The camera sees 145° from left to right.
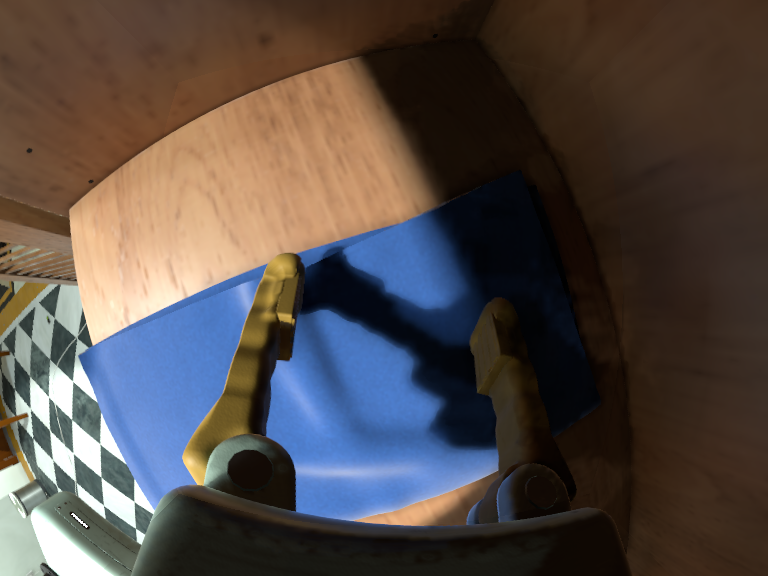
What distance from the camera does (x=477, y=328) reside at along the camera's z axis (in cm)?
13.5

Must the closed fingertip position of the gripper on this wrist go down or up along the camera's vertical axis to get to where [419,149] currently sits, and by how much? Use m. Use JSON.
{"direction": "up", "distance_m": 0.090}

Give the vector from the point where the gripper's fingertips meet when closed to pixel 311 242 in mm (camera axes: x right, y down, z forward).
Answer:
(-43, -32, 23)

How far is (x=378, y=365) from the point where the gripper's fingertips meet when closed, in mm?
36

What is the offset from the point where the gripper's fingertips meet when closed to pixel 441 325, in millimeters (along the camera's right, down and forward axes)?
(25, 12, 19)

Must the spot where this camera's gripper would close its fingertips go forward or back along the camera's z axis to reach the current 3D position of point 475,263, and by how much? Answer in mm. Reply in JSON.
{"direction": "forward", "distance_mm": 22}

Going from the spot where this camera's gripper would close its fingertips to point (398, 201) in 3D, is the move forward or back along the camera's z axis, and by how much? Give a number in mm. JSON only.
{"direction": "forward", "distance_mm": 29}

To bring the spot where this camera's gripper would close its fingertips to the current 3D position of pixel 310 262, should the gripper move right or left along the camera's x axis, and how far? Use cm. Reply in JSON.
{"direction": "left", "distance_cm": 4.2}

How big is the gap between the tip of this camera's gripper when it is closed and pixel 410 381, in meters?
0.04

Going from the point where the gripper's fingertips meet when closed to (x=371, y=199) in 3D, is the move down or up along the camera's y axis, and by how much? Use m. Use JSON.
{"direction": "up", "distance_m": 0.056}

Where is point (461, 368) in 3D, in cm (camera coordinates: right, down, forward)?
(4.1, 4.3, 15.5)

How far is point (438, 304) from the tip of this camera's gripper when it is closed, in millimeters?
31

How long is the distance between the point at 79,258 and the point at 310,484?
22.3cm

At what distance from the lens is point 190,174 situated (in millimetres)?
153

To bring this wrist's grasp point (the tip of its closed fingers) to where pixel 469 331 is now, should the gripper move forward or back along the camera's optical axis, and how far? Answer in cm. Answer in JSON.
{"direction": "forward", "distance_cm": 2.0}

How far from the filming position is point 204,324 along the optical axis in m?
0.14

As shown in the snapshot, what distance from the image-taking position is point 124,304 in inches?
5.70

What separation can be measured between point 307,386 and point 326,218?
0.09 metres

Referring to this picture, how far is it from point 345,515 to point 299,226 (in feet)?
0.55

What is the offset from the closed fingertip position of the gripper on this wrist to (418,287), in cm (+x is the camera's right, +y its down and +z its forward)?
(1.3, -0.8, 1.9)
